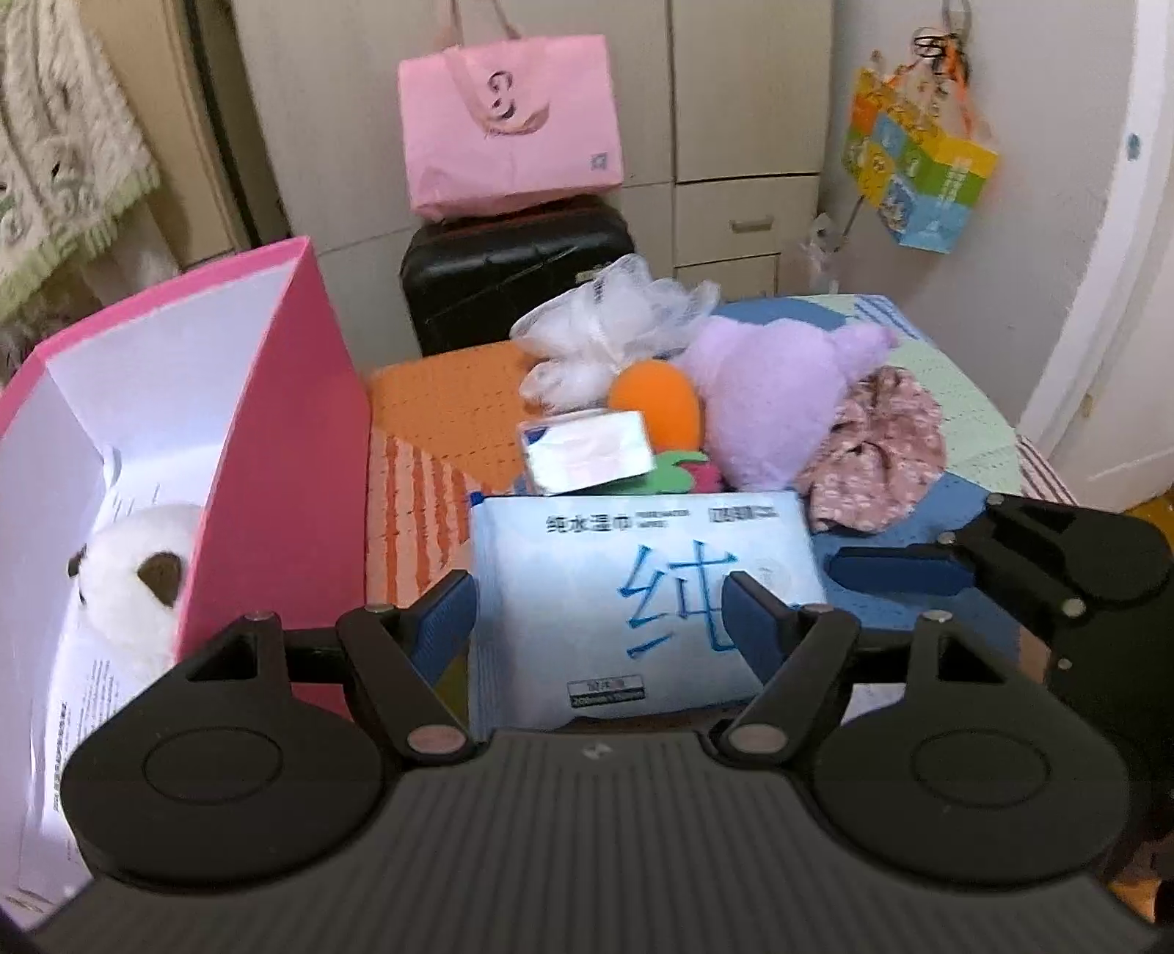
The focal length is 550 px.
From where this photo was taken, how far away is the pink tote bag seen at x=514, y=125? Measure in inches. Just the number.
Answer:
27.4
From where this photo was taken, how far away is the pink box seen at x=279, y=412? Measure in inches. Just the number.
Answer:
6.3
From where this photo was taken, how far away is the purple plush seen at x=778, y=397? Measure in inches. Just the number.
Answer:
8.3
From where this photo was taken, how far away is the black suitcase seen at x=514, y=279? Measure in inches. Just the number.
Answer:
30.1
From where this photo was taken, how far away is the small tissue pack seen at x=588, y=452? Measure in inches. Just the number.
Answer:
7.5
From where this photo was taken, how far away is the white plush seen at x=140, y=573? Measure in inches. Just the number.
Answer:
5.5
